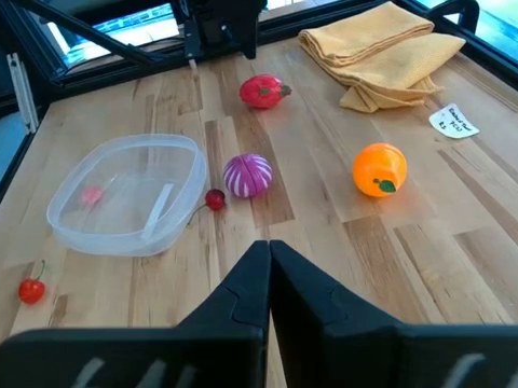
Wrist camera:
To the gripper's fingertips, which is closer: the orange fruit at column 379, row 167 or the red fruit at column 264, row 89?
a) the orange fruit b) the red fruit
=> a)
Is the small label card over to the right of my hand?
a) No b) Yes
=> b)
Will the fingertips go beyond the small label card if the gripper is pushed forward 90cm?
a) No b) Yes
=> b)
